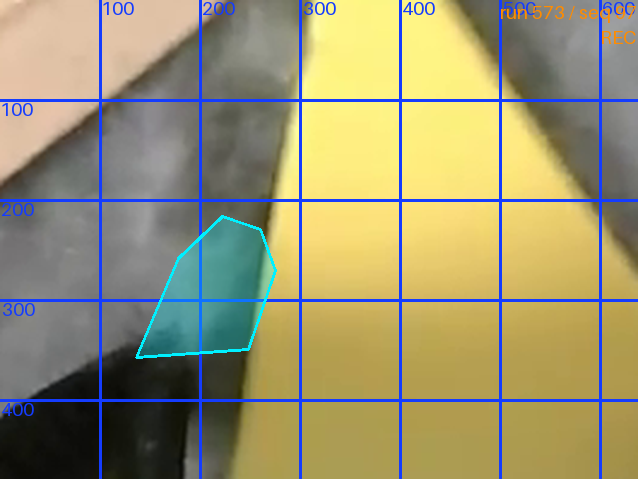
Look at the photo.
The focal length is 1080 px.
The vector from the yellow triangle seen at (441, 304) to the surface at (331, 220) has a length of 1.4 cm.
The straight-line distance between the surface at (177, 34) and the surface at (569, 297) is 4.4 cm.
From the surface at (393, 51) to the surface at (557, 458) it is 4.7 cm.
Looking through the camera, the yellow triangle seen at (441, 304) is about 10.2 cm away.
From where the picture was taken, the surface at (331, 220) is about 9.8 cm away.
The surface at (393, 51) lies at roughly 9.0 cm from the camera.
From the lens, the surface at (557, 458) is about 11.2 cm away.
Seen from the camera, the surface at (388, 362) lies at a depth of 10.5 cm.
